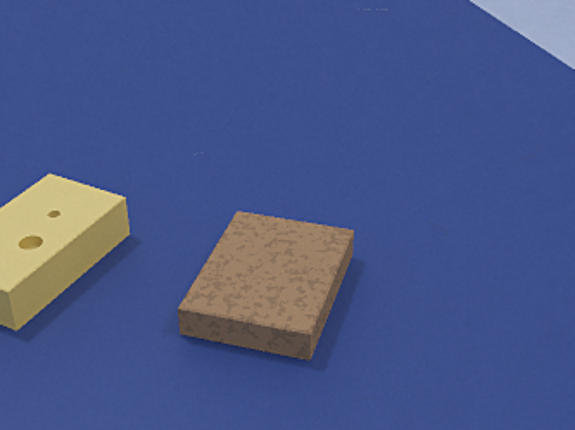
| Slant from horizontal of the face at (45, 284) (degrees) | 90 |
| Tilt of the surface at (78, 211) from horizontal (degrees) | 0 |
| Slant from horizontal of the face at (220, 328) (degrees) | 90 |
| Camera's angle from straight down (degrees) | 56 |
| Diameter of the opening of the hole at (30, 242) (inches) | 0.4 |
